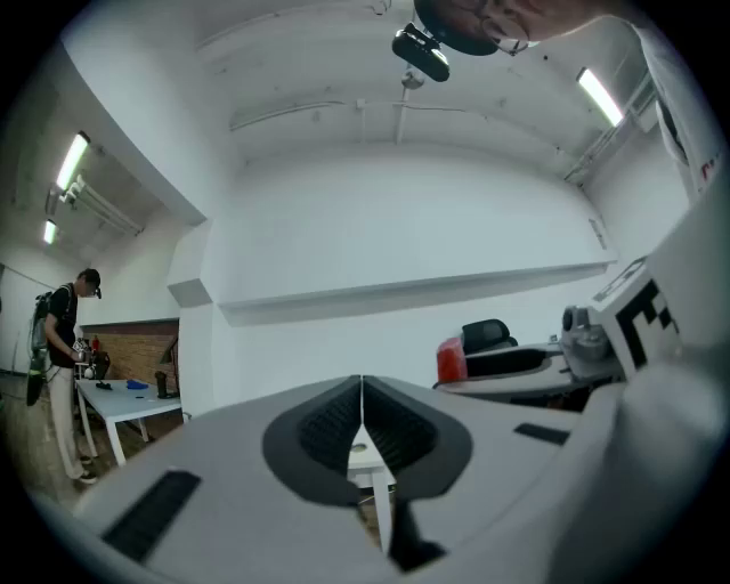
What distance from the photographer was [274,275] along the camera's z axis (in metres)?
1.041

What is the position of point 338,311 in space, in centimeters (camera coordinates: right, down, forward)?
(-18.0, 13.3, 113.0)

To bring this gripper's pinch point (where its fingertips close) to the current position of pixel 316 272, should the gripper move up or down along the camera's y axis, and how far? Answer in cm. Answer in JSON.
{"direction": "up", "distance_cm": 17.9}

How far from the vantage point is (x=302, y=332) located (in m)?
1.094

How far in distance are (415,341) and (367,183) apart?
1.256m

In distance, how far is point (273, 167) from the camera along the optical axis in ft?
4.425

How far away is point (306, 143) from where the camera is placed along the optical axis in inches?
54.09

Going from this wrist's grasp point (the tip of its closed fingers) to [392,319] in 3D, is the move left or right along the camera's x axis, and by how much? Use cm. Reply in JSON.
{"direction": "right", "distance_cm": 17.4}

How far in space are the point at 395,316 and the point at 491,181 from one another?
164.2cm

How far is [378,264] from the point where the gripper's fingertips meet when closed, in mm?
978

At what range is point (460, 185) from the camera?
4.152ft

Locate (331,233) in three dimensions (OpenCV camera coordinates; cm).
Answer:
(-22.9, -40.0, 112.1)

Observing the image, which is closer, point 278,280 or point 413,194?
point 278,280

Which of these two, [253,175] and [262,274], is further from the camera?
[253,175]

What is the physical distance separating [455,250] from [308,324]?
3.681 ft

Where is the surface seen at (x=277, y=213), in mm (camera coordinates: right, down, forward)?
(-674, -605, 1178)

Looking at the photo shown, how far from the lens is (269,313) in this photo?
1.130m

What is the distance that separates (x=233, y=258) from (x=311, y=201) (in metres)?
0.734

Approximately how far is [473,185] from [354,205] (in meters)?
1.135

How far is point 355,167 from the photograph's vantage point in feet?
4.301

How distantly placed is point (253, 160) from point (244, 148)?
16.6 centimetres

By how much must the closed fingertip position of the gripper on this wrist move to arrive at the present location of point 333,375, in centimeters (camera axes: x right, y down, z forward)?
(-20.8, 48.0, 91.1)

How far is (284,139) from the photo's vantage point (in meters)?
1.289

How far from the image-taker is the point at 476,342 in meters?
0.942

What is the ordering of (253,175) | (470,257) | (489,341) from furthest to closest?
1. (253,175)
2. (470,257)
3. (489,341)

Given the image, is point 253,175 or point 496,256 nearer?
point 496,256

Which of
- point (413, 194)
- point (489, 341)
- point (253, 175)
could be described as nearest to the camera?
point (489, 341)
